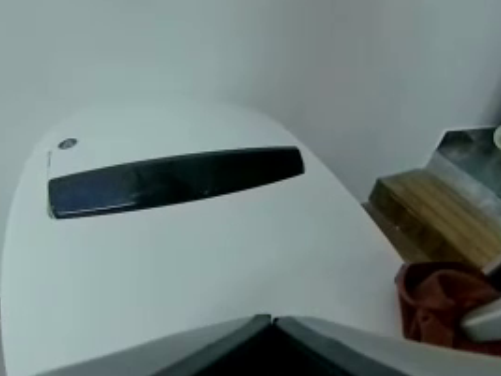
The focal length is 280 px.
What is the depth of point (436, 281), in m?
0.215
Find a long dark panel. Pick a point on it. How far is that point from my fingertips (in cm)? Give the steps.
Where the fingertips would meet: at (291, 313), depth: about 11.0 cm
Long dark panel: at (172, 180), depth: about 27.9 cm
Forward = object depth - fingertip depth = 27.9 - 11.0 = 16.9 cm
Right of the fingertips: about -11.0 cm
Down from the fingertips: about -5.7 cm
Total distance = sqrt(forward^2 + right^2 + down^2) = sqrt(16.9^2 + (-11.0)^2 + (-5.7)^2) = 21.0 cm
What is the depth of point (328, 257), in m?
0.286
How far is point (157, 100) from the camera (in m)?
0.425
